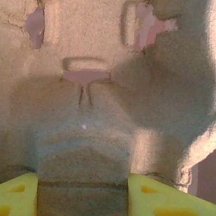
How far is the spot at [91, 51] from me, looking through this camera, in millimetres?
Estimated at 117 millimetres.
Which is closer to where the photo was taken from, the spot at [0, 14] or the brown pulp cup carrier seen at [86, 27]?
The spot at [0, 14] is nearer the lens.
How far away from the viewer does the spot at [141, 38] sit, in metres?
The spot at [141, 38] sits about 0.116 metres away.
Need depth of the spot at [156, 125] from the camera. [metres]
Roughly 0.095 metres from the viewpoint.
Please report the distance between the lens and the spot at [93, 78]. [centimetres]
I'd estimate 11.8 centimetres.
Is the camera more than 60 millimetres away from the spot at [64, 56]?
yep
